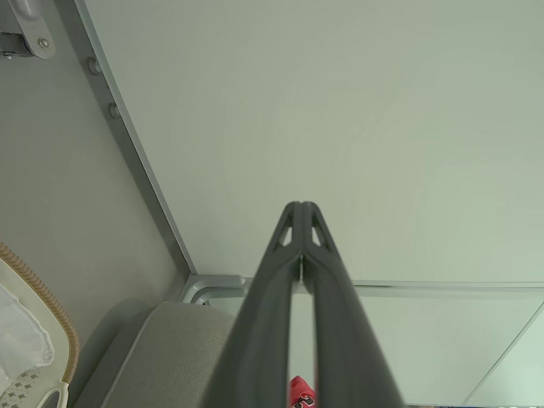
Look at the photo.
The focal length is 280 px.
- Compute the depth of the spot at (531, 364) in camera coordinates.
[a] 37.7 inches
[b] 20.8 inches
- [a] 37.7 inches
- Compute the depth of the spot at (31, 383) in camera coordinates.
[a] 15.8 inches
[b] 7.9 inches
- [a] 15.8 inches
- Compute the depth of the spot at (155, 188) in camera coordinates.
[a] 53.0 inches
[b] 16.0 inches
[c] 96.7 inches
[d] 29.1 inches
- [d] 29.1 inches
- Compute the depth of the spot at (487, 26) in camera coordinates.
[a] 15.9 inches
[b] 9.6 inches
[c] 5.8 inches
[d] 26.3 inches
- [a] 15.9 inches
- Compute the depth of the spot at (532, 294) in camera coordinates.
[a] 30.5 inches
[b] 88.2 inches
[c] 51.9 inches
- [a] 30.5 inches
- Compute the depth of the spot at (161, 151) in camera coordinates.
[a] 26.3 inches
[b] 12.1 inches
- [a] 26.3 inches
